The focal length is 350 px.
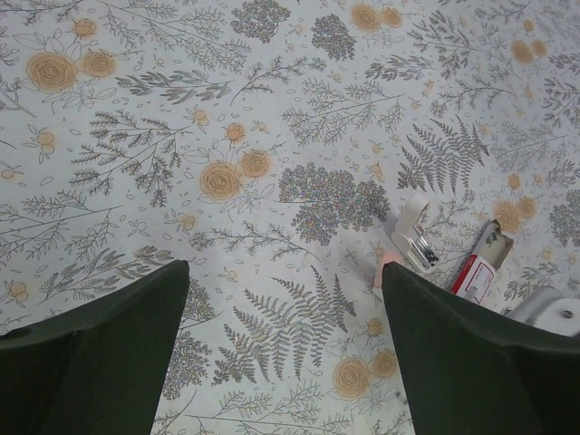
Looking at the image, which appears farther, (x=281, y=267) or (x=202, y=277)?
(x=281, y=267)

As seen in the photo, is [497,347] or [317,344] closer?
[497,347]

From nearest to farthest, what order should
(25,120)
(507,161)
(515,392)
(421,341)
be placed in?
1. (515,392)
2. (421,341)
3. (25,120)
4. (507,161)

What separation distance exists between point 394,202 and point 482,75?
248mm

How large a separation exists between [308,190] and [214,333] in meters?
0.171

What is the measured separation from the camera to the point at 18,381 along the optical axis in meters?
0.057

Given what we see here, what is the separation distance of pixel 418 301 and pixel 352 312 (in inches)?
10.66

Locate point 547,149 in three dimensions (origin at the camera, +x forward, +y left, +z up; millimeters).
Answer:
(500, -367, 104)

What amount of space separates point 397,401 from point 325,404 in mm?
81

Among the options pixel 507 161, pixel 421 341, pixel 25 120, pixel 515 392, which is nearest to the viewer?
pixel 515 392

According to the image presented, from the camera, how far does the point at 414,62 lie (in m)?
0.455

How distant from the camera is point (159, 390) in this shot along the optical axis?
0.119 meters

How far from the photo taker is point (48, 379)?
0.064 metres

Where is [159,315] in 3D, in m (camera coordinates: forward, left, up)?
(0.116, 0.044, -0.031)

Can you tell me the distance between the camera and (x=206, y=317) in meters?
0.324

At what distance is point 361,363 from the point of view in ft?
1.182

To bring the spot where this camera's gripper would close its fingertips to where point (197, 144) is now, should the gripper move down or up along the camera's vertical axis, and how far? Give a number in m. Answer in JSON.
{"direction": "up", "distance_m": 0.096}

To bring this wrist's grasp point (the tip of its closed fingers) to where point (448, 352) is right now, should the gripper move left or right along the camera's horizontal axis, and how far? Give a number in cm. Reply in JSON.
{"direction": "right", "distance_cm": 4.3}

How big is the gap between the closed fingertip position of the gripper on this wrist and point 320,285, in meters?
0.220

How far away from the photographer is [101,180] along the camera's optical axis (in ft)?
1.043

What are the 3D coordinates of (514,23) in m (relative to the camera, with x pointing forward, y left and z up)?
(0.528, -0.337, 0.302)

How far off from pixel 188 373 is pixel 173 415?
35mm

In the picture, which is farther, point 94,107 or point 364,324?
point 364,324

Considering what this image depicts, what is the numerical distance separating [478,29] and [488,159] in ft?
0.655

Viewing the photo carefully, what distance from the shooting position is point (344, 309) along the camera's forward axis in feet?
1.199

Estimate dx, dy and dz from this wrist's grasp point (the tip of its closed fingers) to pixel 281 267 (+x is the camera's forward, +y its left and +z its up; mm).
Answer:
(204, 7, -27)

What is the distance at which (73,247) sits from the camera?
30.2 centimetres
